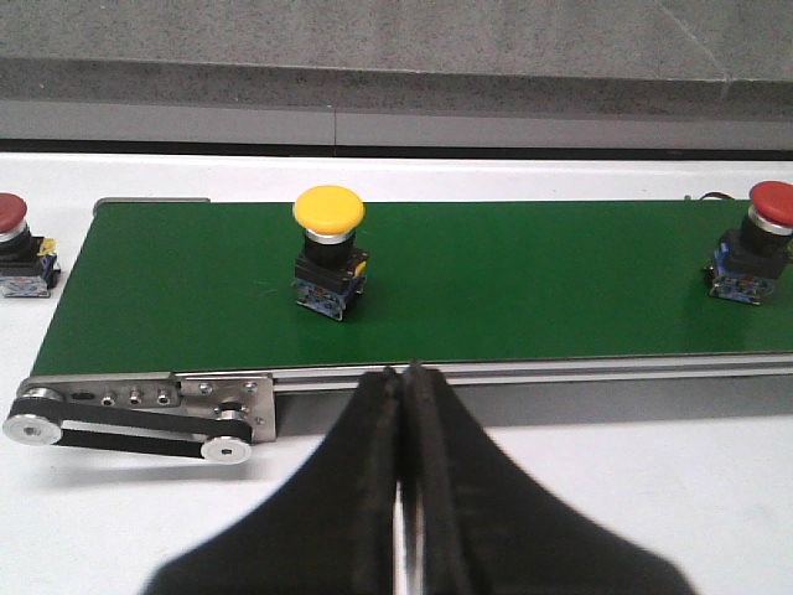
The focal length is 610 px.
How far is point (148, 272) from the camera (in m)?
0.38
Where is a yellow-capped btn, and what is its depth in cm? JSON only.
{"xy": [328, 284], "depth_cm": 34.6}
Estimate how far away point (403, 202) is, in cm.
45.3
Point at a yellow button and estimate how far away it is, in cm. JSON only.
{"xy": [326, 210], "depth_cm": 32.8}
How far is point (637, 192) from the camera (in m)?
0.60
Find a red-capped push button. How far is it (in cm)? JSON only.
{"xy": [772, 197], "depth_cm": 36.2}
